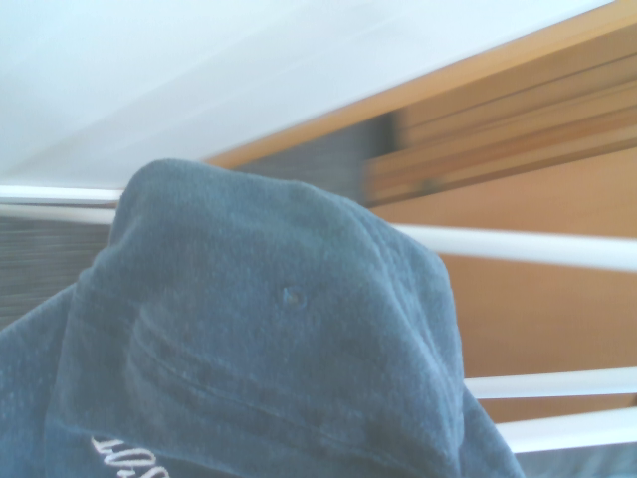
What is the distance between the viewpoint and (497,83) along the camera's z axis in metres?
1.522

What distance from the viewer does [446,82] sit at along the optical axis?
28.87 inches

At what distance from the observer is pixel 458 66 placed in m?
0.721

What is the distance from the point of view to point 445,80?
733mm

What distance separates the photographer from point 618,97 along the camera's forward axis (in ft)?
4.352
